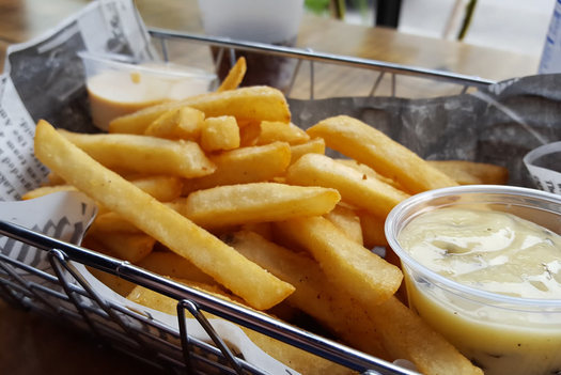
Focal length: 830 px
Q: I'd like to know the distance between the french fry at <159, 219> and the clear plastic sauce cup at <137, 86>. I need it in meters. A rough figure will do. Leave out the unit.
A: 0.13
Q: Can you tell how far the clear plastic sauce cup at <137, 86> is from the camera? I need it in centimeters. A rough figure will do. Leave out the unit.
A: 39
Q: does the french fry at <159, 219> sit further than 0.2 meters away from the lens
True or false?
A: true
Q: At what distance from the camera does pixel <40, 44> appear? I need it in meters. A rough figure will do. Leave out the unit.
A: 0.37
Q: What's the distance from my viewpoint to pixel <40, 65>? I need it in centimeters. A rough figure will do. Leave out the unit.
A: 37
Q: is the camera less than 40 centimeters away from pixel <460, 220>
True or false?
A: true
